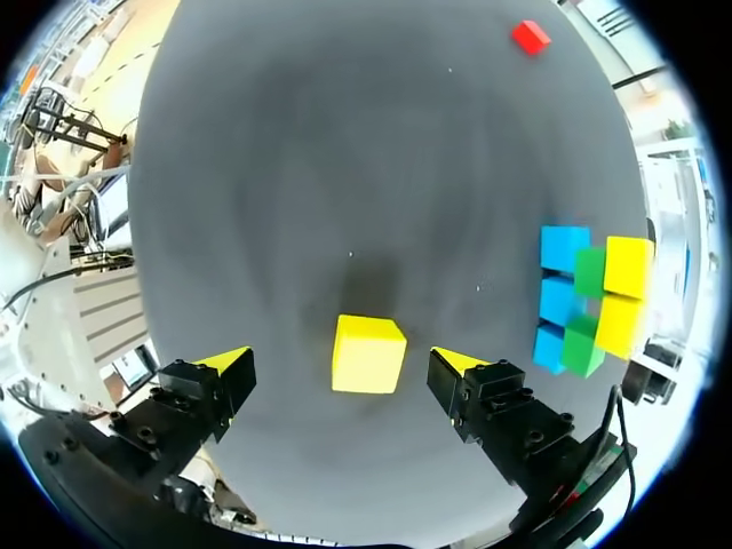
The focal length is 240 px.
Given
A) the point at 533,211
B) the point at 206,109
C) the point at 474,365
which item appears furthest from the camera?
the point at 533,211

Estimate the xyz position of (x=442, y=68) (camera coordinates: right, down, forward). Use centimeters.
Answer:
(6.4, -13.7, 11.5)

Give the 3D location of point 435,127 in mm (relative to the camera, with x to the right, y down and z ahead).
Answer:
(51, -83, 121)

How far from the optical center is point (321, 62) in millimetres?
111

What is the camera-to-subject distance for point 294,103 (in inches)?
4.50

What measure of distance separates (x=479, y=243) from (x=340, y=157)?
0.311 feet

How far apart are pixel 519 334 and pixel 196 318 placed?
0.221 meters

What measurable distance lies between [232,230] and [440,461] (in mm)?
246

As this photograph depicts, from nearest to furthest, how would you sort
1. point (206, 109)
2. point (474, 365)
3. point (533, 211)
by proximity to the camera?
point (474, 365), point (206, 109), point (533, 211)

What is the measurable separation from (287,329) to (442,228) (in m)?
0.103

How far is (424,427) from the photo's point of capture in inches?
5.67

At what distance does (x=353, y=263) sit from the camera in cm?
12.7

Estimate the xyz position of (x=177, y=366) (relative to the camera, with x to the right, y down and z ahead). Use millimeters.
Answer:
(-60, 35, 63)

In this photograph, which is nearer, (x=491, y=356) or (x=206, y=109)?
(x=206, y=109)

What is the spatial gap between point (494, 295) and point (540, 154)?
11.6cm

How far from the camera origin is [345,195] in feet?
0.402

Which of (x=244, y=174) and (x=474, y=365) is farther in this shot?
(x=244, y=174)

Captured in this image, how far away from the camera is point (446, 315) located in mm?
134

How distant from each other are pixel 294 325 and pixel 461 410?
9.5 cm

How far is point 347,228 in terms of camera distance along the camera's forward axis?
4.91 inches

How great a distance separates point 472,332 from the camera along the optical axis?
13.7 centimetres

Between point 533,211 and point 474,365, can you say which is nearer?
point 474,365

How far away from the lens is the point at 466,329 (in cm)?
13.6
